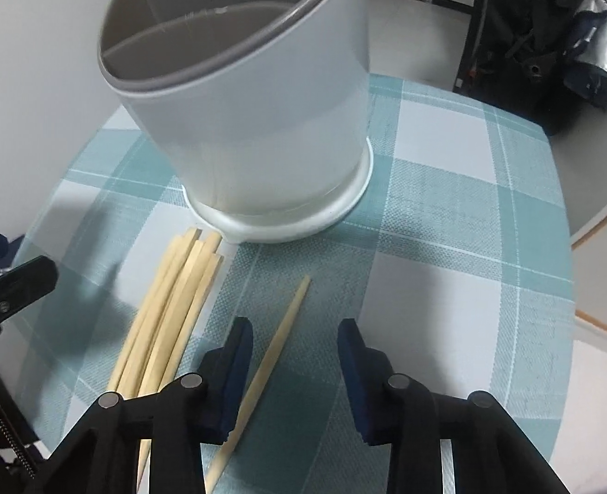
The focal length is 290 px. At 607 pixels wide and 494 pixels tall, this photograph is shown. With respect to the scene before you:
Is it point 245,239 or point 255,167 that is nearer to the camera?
point 255,167

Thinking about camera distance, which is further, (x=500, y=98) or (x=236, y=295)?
(x=500, y=98)

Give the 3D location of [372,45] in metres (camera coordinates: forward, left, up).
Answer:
(1.033, -0.318, 0.911)

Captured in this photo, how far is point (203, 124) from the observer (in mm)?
78

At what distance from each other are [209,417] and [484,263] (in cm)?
14.9

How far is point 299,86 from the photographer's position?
74 mm

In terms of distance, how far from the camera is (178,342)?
0.129m

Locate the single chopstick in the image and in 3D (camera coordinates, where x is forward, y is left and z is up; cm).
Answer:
[275,350], at (12.7, 1.3, -4.8)

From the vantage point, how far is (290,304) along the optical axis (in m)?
0.136

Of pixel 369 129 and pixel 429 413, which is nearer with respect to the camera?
pixel 429 413

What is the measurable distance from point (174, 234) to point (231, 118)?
106 millimetres

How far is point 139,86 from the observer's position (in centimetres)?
6.7

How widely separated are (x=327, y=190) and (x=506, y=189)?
0.130m

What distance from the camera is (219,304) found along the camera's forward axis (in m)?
0.139

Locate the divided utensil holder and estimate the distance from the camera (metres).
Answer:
(270, 125), 0.084 metres

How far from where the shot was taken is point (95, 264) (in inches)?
6.17

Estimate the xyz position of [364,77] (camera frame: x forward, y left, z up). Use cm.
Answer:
(9.4, -2.4, 6.5)

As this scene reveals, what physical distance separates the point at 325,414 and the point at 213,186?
0.110m

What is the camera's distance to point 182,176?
0.118m
